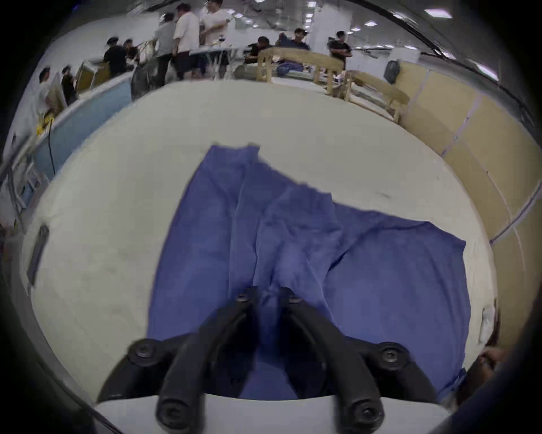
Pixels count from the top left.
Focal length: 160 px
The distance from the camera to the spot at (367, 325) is 12.7 cm.
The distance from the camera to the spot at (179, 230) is 15.9 cm.
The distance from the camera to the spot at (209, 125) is 29.1 cm.
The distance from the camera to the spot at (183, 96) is 41.8 cm.
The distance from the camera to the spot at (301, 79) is 121.2 cm.
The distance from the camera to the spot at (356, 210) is 20.4 cm.
